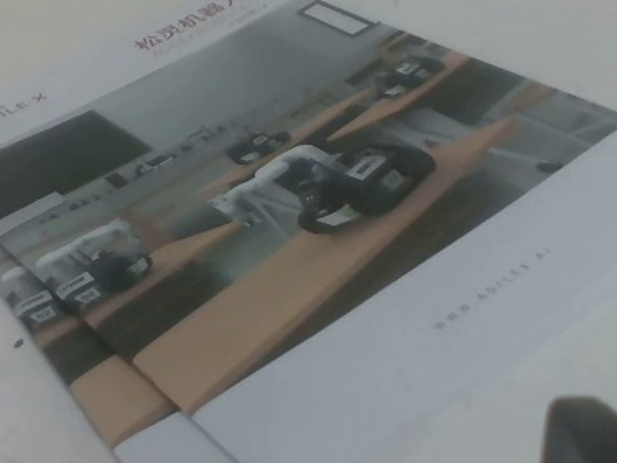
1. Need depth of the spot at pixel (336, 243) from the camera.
Approximately 14.5 inches.
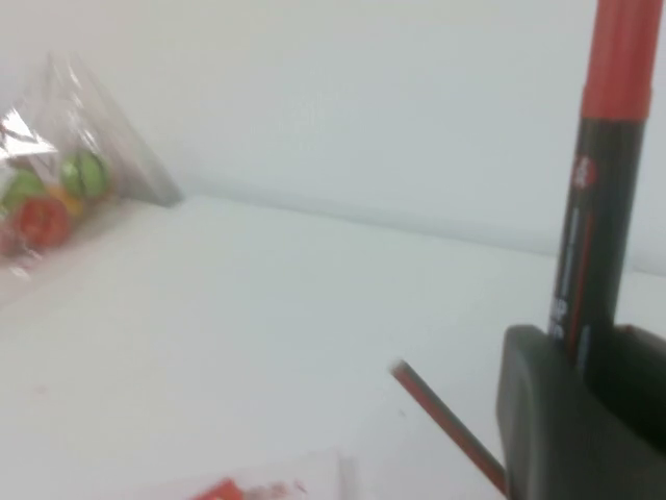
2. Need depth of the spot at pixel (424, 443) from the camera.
Approximately 16.8 inches.
